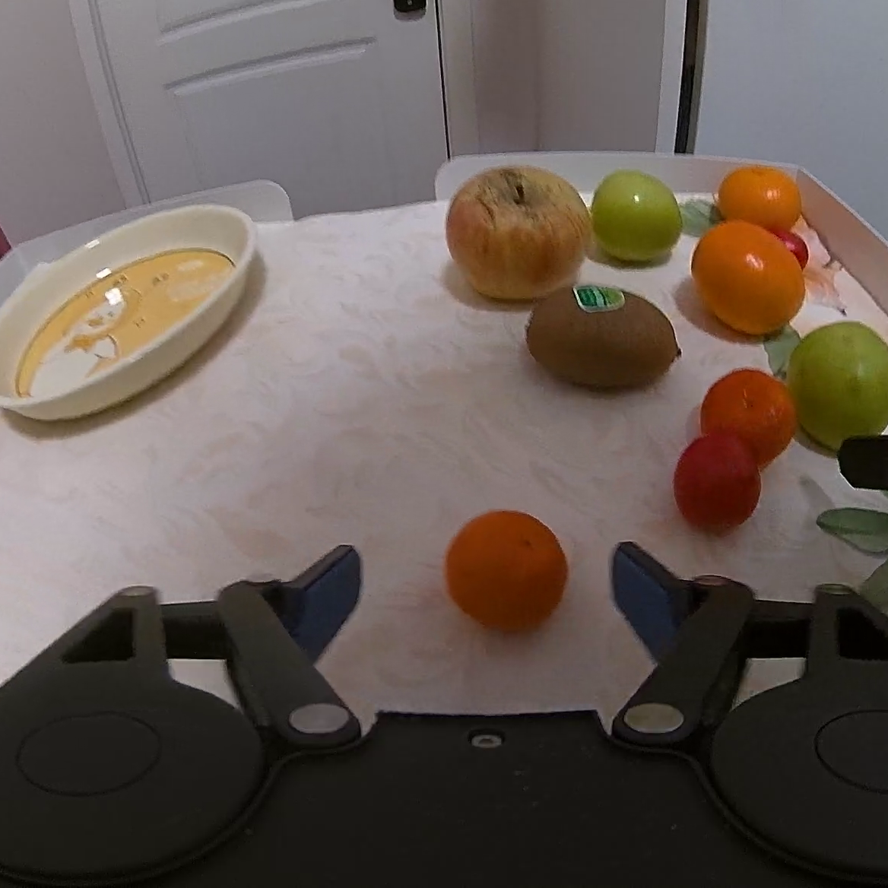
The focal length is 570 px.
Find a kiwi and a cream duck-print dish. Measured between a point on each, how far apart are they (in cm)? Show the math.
Kiwi: pixel (600, 336), depth ~ 22.0 cm
Cream duck-print dish: pixel (115, 310), depth ~ 30.5 cm
Offset across the image ~ 28.9 cm
Depth offset = 30.5 - 22.0 = 8.5 cm
Distance = sqrt(offset across the image**2 + depth offset**2) = sqrt(28.9**2 + 8.5**2) = 30.1 cm
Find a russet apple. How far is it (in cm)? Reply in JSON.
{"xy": [517, 230], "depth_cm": 24.7}
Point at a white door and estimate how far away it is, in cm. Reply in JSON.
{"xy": [267, 44], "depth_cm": 92.1}
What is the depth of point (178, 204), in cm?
34.4
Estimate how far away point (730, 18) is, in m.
0.326
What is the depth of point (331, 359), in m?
0.263
